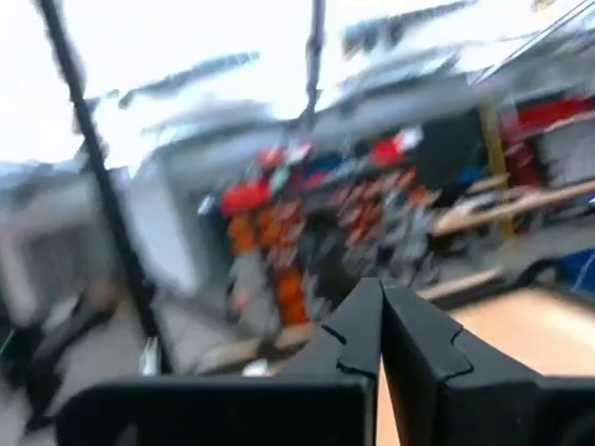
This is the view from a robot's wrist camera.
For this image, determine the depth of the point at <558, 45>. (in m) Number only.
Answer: 3.875
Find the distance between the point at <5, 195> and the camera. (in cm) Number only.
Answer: 423.1
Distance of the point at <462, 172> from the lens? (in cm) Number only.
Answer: 376.7
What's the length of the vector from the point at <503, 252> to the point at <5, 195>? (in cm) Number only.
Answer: 476.6
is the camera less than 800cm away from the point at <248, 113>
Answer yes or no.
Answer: yes
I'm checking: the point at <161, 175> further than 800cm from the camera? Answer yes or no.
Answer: no
